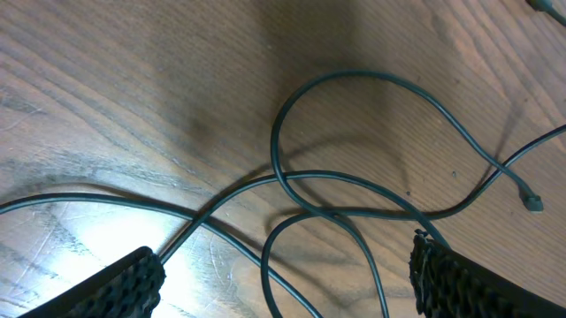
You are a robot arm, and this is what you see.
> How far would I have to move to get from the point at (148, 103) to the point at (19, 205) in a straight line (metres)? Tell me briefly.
Measured point to point, the point at (148, 103) and the point at (19, 205) are 0.083 m apart.
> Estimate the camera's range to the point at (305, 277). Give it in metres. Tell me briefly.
Looking through the camera, the point at (305, 277) is about 0.203 m away.
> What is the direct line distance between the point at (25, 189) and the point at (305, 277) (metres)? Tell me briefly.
The straight-line distance between the point at (25, 189) and the point at (305, 277) is 0.174 m.
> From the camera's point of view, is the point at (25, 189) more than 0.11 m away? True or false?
true
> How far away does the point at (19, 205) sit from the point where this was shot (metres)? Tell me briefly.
Looking through the camera, the point at (19, 205) is about 0.148 m away.
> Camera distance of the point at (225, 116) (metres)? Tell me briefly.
Seen from the camera, the point at (225, 116) lies at a depth of 0.175 m.
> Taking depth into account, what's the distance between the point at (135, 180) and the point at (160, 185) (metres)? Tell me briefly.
As the crow flies, the point at (135, 180) to the point at (160, 185) is 0.014 m.
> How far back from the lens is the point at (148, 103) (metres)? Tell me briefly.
The point at (148, 103) appears at a camera distance of 0.162 m.
